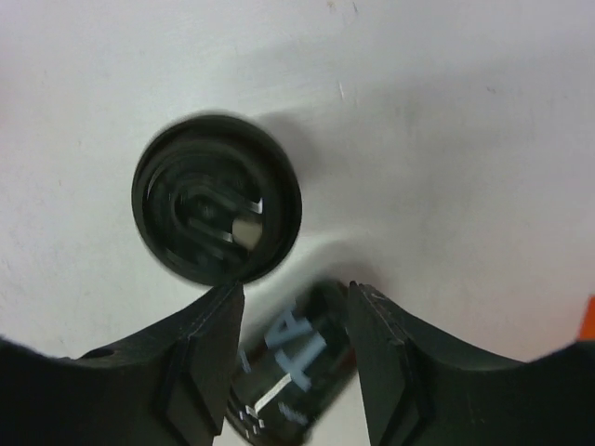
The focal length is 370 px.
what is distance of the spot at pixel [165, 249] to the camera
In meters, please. Maybe 0.182 meters.
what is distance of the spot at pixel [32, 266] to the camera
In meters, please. Maybe 0.318 meters.
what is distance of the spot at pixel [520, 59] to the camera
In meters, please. Maybe 0.234 meters.
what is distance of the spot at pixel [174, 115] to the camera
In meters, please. Maybe 0.269 meters.
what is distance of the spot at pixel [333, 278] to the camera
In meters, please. Maybe 0.288 meters.
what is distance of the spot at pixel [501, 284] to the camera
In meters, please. Maybe 0.273 meters.
